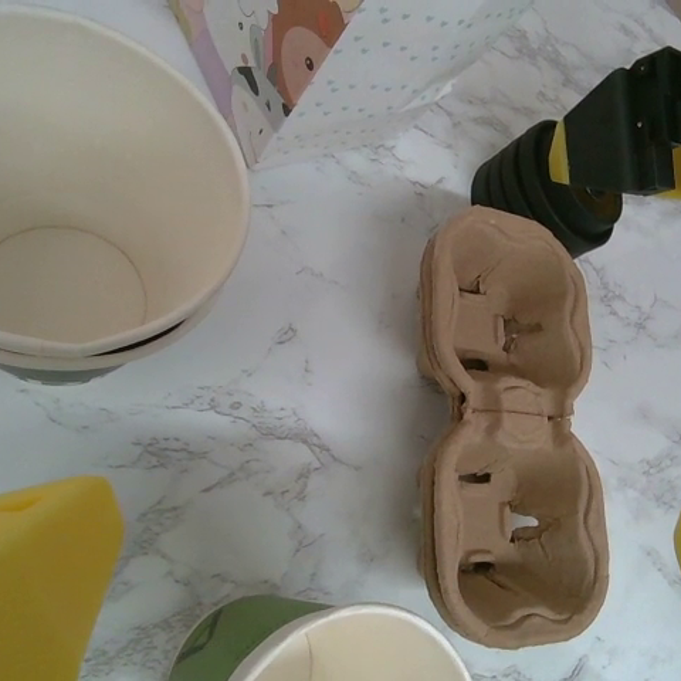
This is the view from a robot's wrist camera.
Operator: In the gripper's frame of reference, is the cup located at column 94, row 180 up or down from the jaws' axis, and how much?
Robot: Moving 2.6 cm up aligns it.
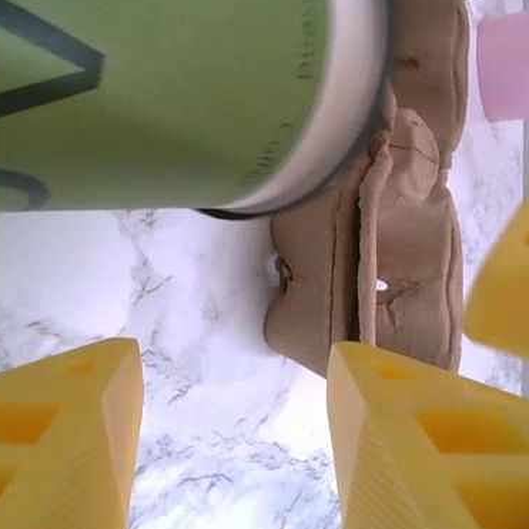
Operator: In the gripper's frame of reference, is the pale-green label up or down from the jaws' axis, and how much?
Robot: Moving 5.4 cm up aligns it.
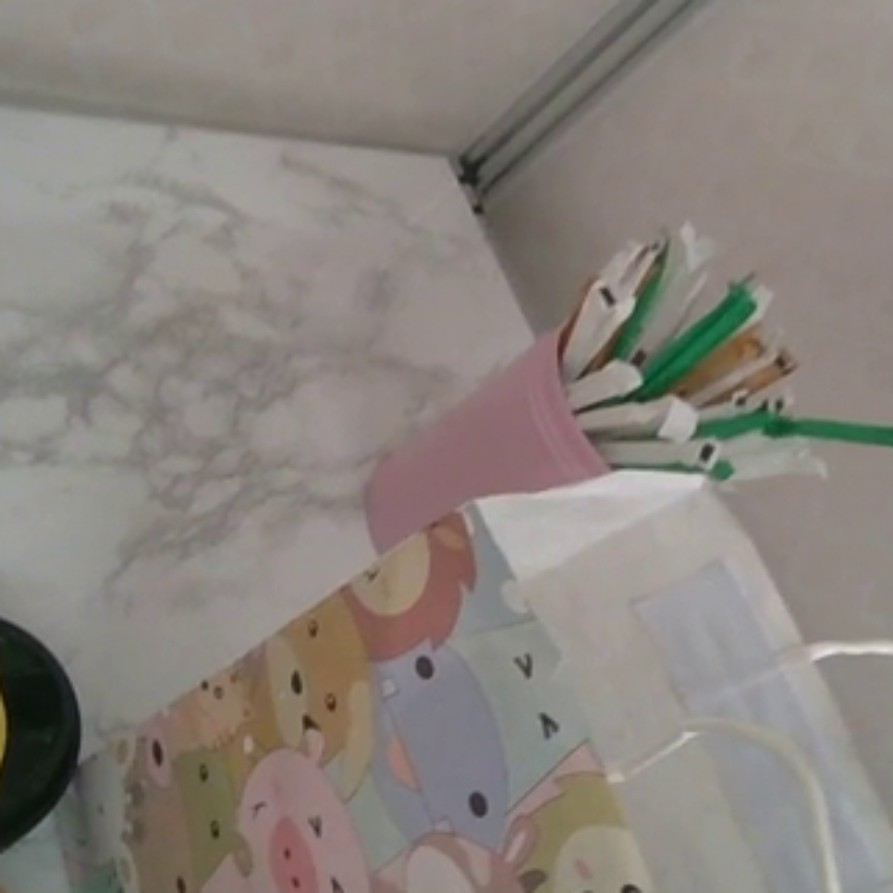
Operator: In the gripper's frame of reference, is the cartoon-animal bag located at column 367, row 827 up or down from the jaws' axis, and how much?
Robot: Moving 18.4 cm down aligns it.
